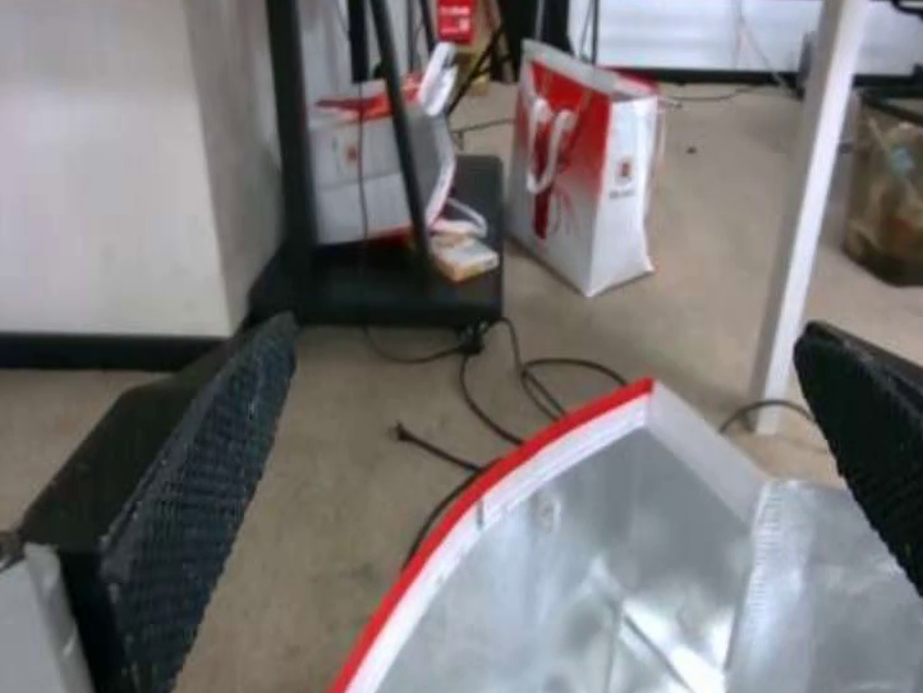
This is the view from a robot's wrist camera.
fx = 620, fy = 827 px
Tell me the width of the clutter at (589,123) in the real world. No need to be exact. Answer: About 29 centimeters.
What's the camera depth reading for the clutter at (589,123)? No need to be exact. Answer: About 111 centimeters.
